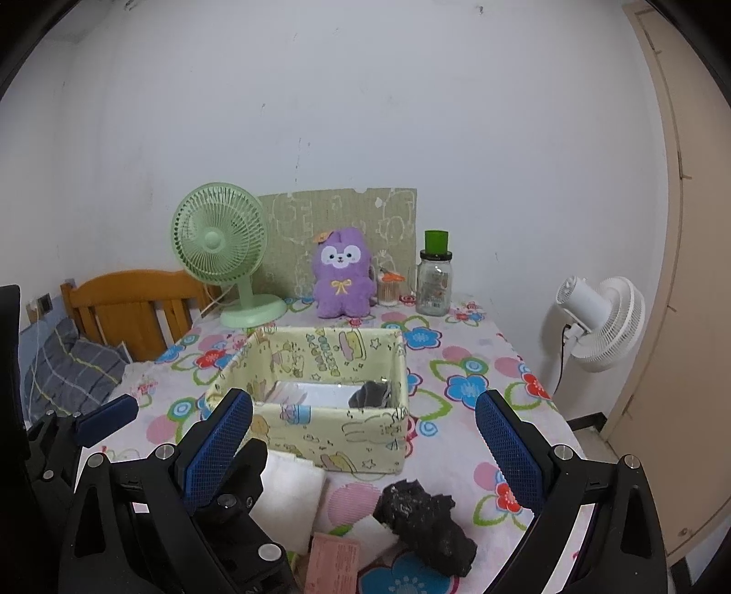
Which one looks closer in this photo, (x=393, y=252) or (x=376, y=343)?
(x=376, y=343)

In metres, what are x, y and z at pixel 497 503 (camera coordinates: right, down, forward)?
(0.133, 0.189, 0.208)

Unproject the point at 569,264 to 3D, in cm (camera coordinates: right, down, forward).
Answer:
(63.6, -15.0, 68.9)

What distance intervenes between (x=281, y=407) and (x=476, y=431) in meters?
0.232

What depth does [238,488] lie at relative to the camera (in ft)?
0.285

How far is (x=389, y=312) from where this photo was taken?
2.099 ft

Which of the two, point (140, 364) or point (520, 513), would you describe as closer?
point (520, 513)

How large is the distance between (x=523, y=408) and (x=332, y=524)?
0.285 m

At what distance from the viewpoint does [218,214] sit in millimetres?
460

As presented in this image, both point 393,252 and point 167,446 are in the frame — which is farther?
point 393,252

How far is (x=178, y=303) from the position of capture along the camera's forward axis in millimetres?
736

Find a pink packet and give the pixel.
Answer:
(333, 564)

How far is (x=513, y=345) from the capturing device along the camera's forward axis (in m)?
0.800

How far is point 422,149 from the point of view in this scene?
59.8 centimetres

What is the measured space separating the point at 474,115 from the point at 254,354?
73.2cm

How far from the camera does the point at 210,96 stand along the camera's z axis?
0.517m

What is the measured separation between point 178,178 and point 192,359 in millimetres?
539

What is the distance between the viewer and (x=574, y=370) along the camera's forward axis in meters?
0.850

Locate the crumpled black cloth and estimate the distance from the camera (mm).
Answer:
(427, 519), 179 mm
